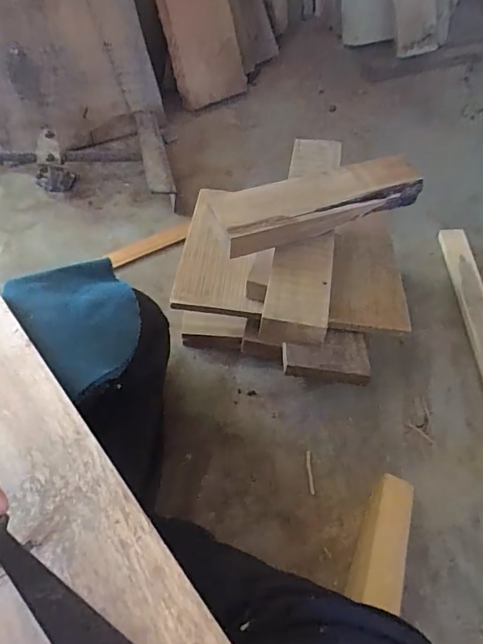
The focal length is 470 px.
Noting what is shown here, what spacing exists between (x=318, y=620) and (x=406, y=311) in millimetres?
408

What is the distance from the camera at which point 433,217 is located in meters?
0.94

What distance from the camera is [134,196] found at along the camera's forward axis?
930mm

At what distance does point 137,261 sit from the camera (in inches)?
32.35

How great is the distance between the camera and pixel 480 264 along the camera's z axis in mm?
834

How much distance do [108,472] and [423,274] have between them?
0.69 metres

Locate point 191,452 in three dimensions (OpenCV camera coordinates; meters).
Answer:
(-0.067, 0.175, 0.629)

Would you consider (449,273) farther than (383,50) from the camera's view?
No

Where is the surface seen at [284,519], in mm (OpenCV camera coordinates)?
(55, 247, 587)

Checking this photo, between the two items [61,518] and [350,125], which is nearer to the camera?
[61,518]

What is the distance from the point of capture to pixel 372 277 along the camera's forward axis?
0.66 metres

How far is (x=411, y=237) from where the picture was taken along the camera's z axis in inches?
36.05

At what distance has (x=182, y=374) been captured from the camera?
701 millimetres

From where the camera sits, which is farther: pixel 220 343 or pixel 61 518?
pixel 220 343

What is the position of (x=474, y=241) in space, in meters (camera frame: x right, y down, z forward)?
(0.420, -0.145, 0.842)

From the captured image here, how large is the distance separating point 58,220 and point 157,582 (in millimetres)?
710

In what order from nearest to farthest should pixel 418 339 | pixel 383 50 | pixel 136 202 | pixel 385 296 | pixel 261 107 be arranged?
pixel 385 296 → pixel 418 339 → pixel 136 202 → pixel 261 107 → pixel 383 50

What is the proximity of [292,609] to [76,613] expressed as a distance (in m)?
0.18

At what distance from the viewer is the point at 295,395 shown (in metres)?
0.68

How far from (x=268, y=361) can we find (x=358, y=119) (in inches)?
28.70

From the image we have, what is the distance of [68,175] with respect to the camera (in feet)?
3.08

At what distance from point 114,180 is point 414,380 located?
681mm

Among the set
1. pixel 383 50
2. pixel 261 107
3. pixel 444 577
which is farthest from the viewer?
pixel 383 50
